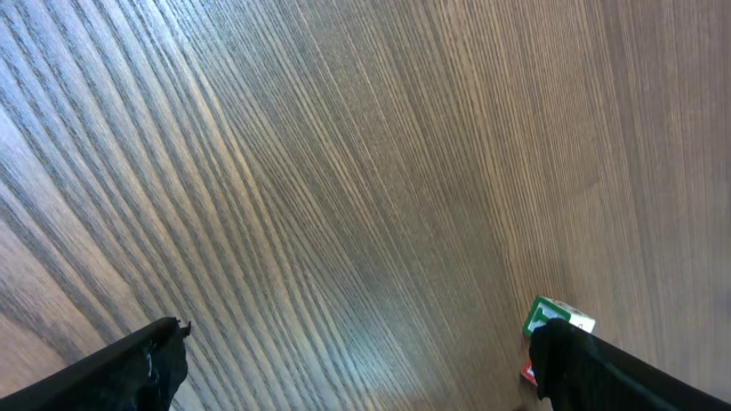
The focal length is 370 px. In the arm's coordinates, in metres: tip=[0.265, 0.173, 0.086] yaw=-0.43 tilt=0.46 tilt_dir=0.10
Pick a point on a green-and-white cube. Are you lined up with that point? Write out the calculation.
Green-and-white cube: pixel (549, 308)
Where the gripper would land: (284, 230)
Error right in the picture: about 0.185 m
Error up in the picture: about -0.077 m
Picture right, in the arm's axes = (cos(yaw), sin(yaw)) = (cos(-0.43), sin(-0.43)) = (0.909, -0.417)
Picture up, in the arm's axes = (-sin(yaw), cos(yaw)) = (0.417, 0.909)
Move = error right * picture right + error up * picture up = 0.185 * (0.909, -0.417) + (-0.077) * (0.417, 0.909) = (0.136, -0.147) m
New position = tip + move = (0.265, 0.173) + (0.136, -0.147) = (0.401, 0.026) m
Length of the move = sqrt(0.136^2 + (-0.147)^2) = 0.200 m
Lined up (within 0.02 m)? 0.200 >= 0.02, so no
